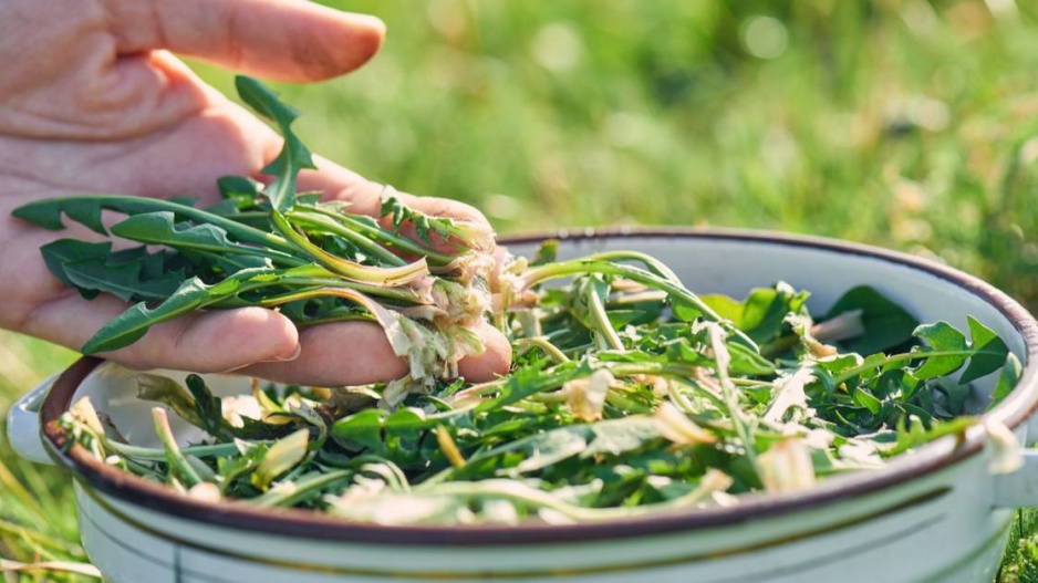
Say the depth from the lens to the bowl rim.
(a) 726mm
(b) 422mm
(b)
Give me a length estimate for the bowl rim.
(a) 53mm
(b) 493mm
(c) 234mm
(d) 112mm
(c)
